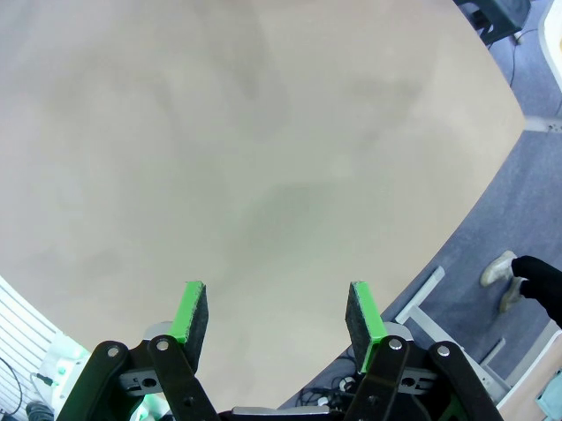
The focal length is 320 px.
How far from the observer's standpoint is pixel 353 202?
0.317m

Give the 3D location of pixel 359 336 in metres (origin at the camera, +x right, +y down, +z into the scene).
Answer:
(0.030, 0.048, 0.112)

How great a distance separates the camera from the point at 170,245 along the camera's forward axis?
0.955 ft

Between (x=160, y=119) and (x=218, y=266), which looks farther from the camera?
(x=218, y=266)

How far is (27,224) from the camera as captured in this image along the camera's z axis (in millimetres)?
256

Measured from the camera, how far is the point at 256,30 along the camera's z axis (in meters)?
0.263

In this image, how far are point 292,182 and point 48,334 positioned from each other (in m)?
0.472

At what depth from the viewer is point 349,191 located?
1.030ft

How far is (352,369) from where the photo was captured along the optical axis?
1500 mm

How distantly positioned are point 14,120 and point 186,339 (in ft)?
0.993

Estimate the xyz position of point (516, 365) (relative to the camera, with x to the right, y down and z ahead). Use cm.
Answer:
(186.4, 121.7, 181.0)

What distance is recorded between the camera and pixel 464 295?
1.482m

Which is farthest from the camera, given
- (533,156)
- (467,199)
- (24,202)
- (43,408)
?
(533,156)

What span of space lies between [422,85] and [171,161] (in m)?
0.269

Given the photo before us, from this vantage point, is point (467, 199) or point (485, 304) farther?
point (485, 304)

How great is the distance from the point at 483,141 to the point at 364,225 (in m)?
0.193

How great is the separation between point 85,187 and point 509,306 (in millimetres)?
2110

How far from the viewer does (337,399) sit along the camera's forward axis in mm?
1428

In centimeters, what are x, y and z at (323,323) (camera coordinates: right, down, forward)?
(4.8, 12.7, 34.3)

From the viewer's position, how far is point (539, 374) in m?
0.685

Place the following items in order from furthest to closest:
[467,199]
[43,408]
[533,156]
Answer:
[533,156] → [43,408] → [467,199]

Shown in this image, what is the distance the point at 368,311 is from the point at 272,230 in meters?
0.201

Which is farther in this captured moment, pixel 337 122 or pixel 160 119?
pixel 337 122
